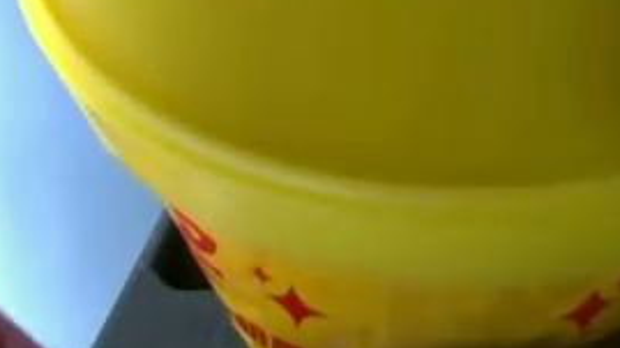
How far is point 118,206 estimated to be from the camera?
31.5 centimetres

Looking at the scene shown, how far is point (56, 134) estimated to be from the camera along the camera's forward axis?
0.337 m

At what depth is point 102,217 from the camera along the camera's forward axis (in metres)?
0.312

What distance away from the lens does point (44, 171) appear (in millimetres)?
327

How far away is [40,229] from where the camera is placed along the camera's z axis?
312 mm

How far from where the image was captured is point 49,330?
289mm
